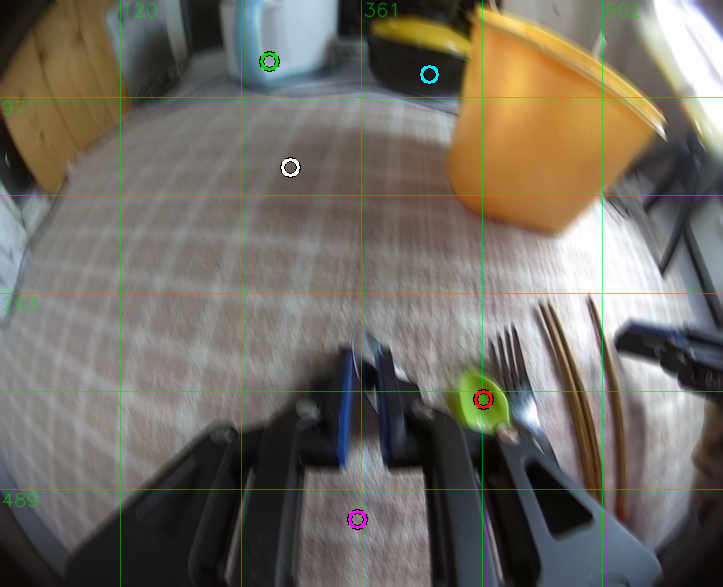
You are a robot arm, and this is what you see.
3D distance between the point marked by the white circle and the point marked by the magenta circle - 9 inches
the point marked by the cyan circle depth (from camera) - 10 inches
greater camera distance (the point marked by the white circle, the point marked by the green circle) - the point marked by the green circle
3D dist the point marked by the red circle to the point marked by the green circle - 16 inches
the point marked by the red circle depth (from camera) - 5 inches
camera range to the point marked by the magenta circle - 4 inches
